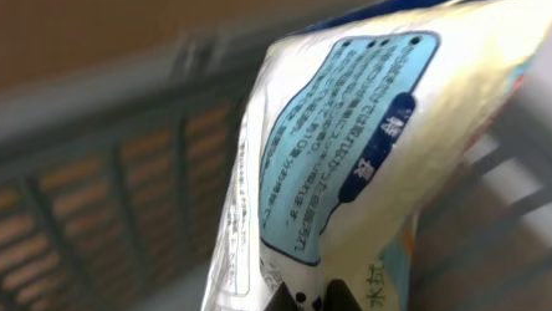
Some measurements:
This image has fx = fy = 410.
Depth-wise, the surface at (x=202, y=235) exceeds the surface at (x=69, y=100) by 16.0 centimeters.
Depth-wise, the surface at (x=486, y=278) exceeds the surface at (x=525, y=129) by 6.1 centimeters.
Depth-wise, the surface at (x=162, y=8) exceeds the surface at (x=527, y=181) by 11.3 centimeters.
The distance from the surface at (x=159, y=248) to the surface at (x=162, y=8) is 19.8 centimeters.
